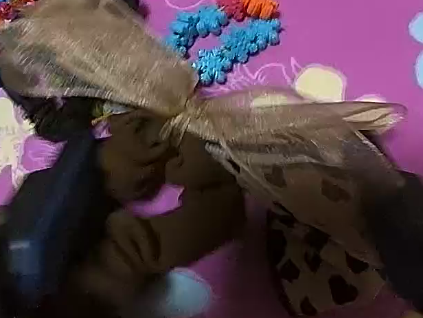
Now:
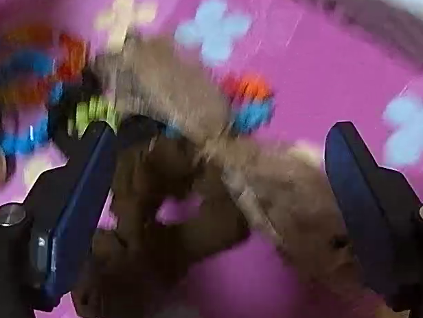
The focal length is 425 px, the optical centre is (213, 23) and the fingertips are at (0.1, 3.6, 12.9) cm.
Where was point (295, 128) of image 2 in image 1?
[307, 51]
